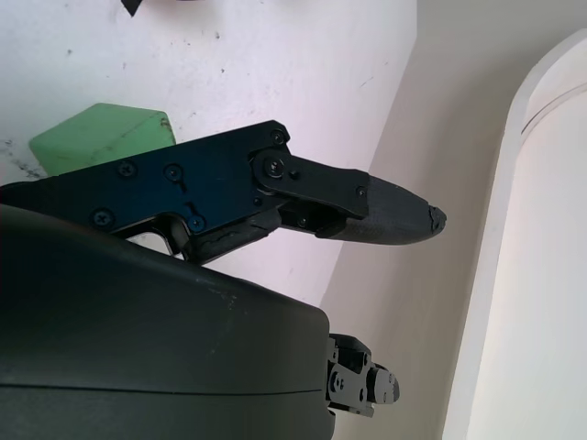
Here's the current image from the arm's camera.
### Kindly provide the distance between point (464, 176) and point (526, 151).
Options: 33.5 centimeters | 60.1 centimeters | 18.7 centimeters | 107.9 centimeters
18.7 centimeters

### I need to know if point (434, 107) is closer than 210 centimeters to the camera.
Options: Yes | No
Yes

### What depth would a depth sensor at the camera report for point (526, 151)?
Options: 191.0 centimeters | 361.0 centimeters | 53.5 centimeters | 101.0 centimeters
101.0 centimeters

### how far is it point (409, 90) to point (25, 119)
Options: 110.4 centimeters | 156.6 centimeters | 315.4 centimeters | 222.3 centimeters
110.4 centimeters

